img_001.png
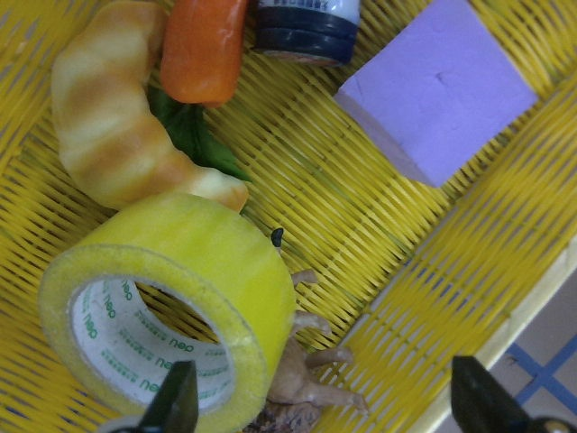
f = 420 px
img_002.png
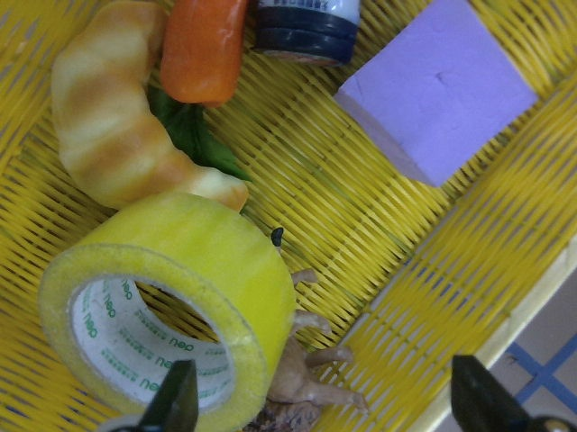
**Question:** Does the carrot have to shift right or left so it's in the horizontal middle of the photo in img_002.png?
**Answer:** right

